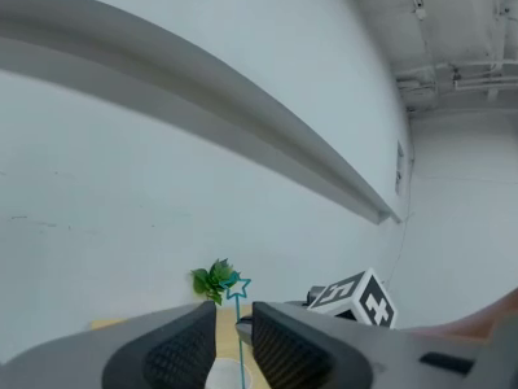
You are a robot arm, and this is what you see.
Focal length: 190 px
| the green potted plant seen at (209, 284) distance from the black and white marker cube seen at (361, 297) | 55.2 cm |
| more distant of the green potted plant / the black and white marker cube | The green potted plant |
